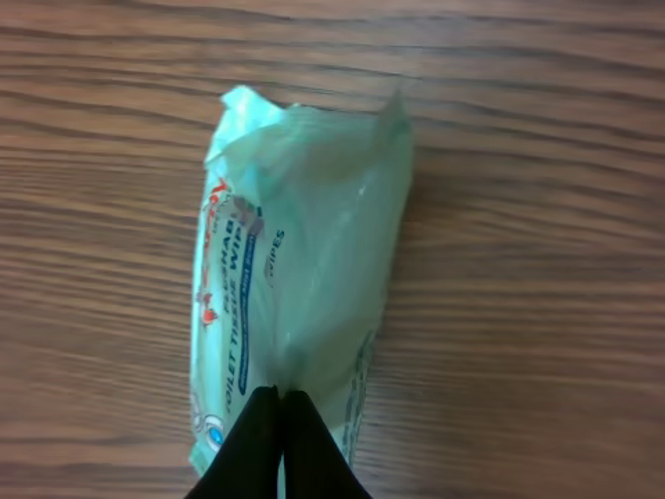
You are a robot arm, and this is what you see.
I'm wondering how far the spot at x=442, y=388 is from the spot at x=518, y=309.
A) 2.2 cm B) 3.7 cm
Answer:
B) 3.7 cm
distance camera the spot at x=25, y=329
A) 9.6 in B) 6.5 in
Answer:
B) 6.5 in
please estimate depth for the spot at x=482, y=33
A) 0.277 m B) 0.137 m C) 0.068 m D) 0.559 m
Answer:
B) 0.137 m
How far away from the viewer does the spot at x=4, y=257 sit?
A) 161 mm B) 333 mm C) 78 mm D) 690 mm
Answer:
A) 161 mm
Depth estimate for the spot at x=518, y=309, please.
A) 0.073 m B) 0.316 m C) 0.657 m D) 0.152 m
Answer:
D) 0.152 m
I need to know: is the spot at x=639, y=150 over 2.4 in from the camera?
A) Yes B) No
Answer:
A) Yes
